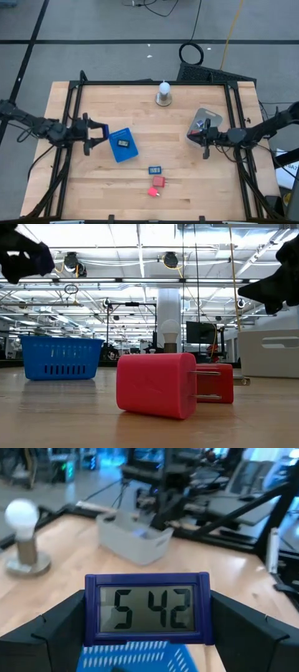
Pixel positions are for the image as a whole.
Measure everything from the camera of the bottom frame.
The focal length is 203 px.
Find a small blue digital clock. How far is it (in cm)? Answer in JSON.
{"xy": [146, 609], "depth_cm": 9.2}
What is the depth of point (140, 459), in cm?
111.2
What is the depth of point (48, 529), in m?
0.659
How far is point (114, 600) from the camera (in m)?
0.092
